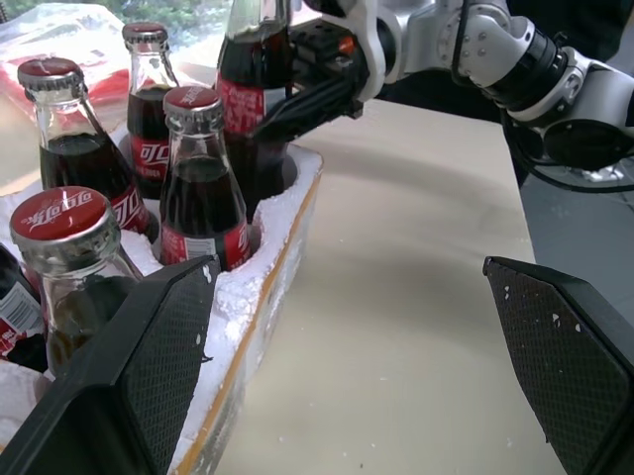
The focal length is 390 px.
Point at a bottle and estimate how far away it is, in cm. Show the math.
Position in the image: (80, 155)
Edge pixels: (42, 176), (111, 140)
Span in the image = sqrt((111 - 42)^2 + (176 - 140)^2) = 78 px
Physical span: about 4.2 cm
Distance from the camera = focal length * physical span / span in the image = 390 * 4.2 / 78 = 21.0 cm
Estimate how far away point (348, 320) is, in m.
0.318
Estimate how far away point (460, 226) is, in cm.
42.8
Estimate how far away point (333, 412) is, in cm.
26.2
